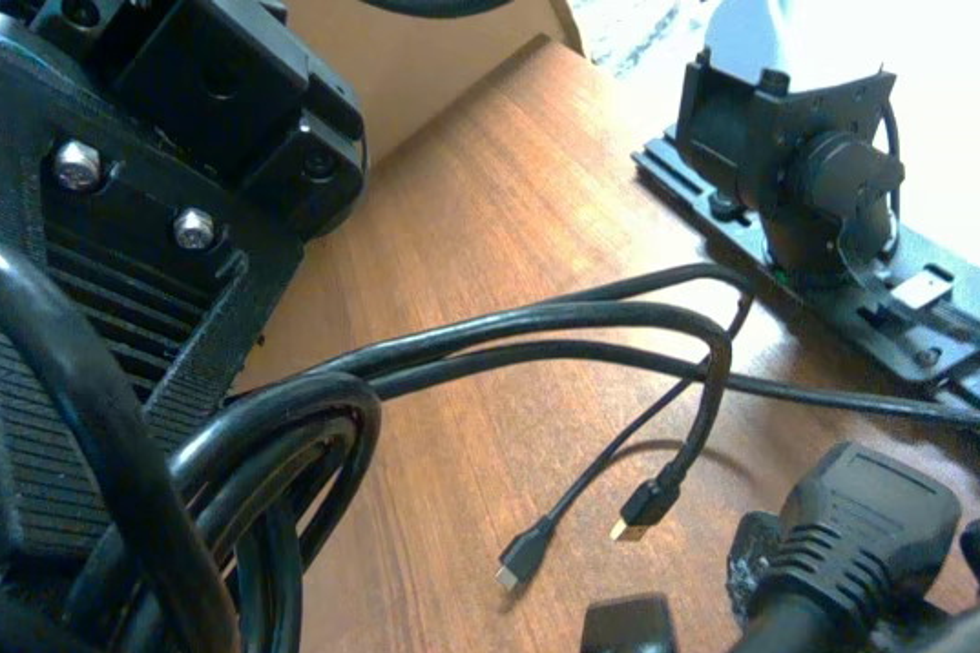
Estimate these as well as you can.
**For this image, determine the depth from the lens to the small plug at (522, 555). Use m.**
0.385

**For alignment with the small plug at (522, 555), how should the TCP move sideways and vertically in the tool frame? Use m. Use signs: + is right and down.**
[0.043, 0.230]

